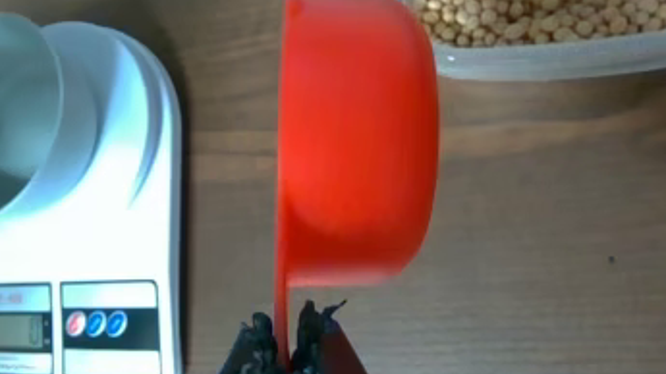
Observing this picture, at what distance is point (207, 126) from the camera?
369mm

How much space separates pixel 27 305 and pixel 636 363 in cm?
32.2

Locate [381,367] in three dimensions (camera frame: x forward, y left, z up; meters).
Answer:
(0.319, -0.023, -0.089)

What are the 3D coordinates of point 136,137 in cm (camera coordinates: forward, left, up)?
(34.0, 11.0, 2.8)

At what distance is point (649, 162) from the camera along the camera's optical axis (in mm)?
300

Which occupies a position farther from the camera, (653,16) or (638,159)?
(638,159)

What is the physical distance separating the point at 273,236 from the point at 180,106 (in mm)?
102

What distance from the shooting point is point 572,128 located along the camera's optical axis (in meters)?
0.311

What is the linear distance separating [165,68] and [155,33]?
0.088 feet

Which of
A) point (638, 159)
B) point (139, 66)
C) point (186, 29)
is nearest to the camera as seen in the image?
point (638, 159)

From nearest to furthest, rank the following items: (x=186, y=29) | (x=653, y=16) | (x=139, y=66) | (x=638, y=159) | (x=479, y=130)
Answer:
(x=653, y=16)
(x=638, y=159)
(x=479, y=130)
(x=139, y=66)
(x=186, y=29)

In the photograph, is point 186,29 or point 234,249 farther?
point 186,29

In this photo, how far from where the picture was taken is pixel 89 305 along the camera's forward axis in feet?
1.148

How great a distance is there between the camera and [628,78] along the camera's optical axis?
0.308 m

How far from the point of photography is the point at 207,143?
367 mm

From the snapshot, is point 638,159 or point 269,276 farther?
point 269,276

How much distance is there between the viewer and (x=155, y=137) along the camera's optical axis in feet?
1.136

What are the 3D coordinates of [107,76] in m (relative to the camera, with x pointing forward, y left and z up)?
(0.349, 0.131, 0.064)

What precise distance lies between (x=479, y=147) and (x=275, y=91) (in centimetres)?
11.9

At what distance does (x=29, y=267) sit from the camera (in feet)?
1.193

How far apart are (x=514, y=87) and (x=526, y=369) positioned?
0.443 feet

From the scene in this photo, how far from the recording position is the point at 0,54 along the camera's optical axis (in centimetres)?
34.9

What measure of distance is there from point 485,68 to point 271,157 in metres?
0.141
